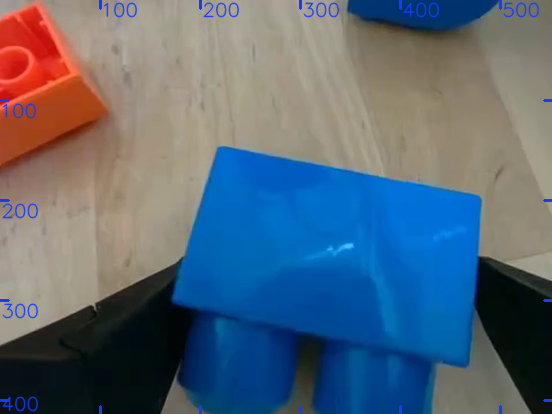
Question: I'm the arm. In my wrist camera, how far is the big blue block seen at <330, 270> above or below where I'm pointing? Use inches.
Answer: up: 0.6

